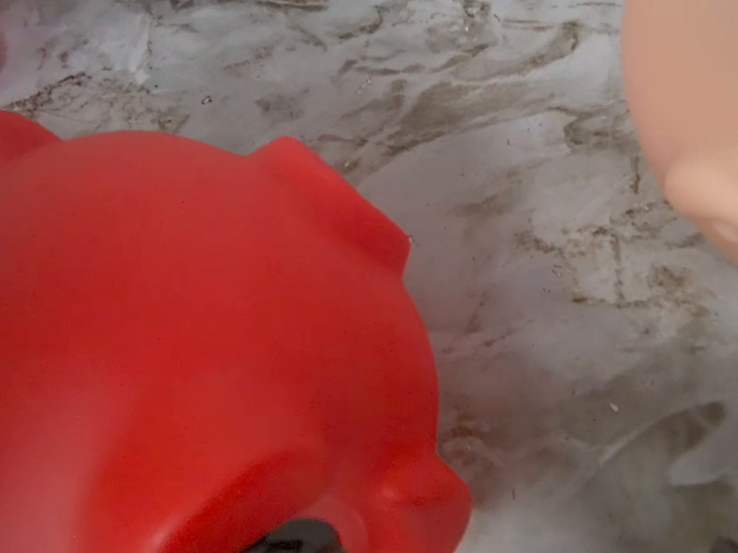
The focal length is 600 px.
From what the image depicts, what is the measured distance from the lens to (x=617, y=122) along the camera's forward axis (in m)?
0.163

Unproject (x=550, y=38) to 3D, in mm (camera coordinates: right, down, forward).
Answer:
(58, -72, 182)

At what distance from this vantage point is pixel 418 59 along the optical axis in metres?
0.203

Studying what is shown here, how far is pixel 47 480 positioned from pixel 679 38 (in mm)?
102

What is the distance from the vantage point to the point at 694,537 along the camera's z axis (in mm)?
127

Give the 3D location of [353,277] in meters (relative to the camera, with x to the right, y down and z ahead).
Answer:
(-0.002, 0.000, 0.113)

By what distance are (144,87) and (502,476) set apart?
196mm

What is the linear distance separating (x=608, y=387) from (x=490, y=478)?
0.037 meters

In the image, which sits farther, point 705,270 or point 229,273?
point 705,270

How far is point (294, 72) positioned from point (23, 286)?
0.481ft

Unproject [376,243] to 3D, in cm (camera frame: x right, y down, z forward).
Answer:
(0.3, -0.6, 12.3)

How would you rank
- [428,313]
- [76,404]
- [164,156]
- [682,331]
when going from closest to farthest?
1. [76,404]
2. [164,156]
3. [682,331]
4. [428,313]

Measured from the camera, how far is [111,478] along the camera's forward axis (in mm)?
86

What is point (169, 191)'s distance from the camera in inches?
4.21

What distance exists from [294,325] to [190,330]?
0.048ft

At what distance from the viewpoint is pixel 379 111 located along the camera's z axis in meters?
0.204

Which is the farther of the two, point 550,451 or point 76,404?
point 550,451

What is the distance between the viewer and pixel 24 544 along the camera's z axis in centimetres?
8.7

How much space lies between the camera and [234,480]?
8.5cm

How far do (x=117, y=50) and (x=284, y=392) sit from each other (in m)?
0.222

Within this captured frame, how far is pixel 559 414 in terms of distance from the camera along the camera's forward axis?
0.149m

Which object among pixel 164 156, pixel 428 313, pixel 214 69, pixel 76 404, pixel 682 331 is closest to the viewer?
pixel 76 404

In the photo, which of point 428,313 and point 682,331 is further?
point 428,313
